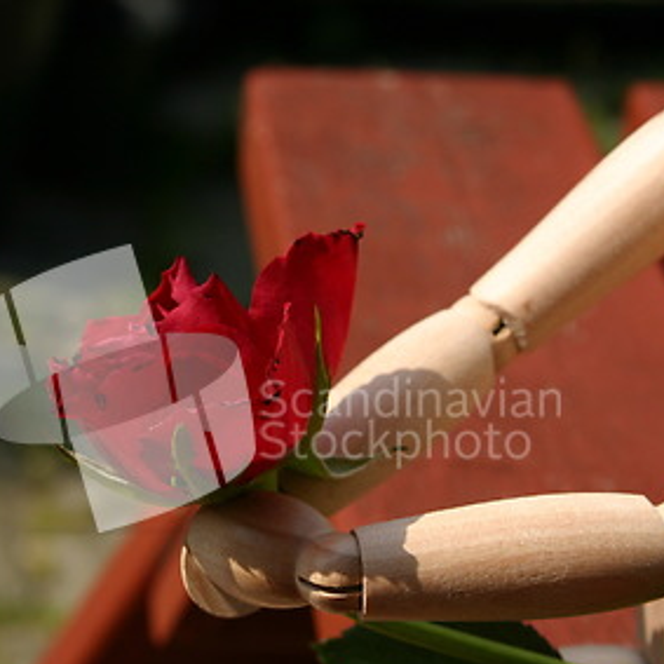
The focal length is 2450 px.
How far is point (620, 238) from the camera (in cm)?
43.4
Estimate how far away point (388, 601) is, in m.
0.374
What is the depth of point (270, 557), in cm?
38.0
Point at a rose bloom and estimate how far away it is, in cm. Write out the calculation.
Pixel: (205, 357)
Endpoints: (90, 439), (355, 275)
Span in pixels = √((355 - 90)² + (439 - 275)²) = 312 px
Physical span ≈ 4.7 cm
Distance = focal length × physical span / span in pixels = 2450 × 4.7 / 312 = 36.9 cm
